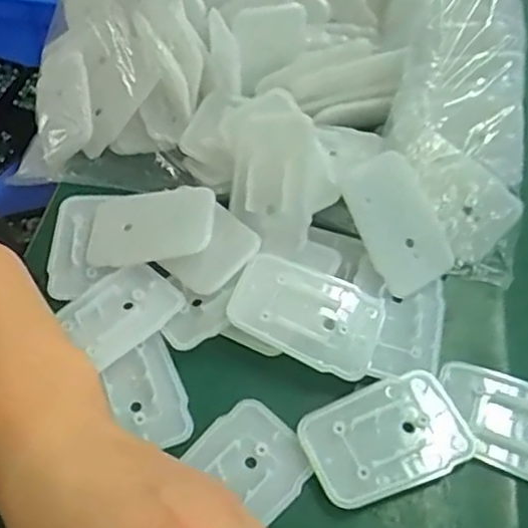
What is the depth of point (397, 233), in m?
0.313
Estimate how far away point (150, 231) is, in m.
0.329
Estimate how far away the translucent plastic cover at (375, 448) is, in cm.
27.2
